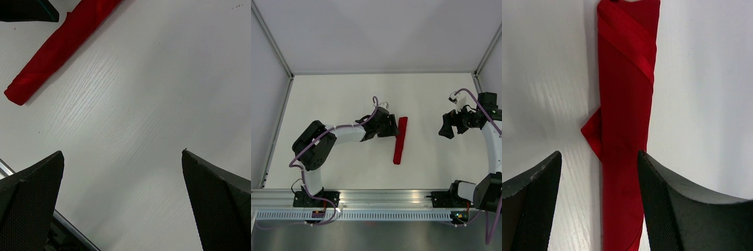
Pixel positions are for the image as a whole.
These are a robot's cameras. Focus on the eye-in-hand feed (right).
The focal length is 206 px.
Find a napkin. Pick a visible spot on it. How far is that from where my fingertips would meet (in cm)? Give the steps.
Where the fingertips would meet: pixel (597, 151), depth ≈ 14.9 cm
Napkin: pixel (625, 104), depth ≈ 16.4 cm
Ahead = object depth − fingertip depth = 16.4 − 14.9 = 1.5 cm
Right of the fingertips ≈ 2.3 cm
Down from the fingertips ≈ -3.6 cm
Distance = √(ahead² + right² + down²) = √(1.5² + 2.3² + (-3.6)²) = 4.5 cm
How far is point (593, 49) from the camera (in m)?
0.164
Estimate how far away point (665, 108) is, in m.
0.220
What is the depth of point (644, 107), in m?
0.168
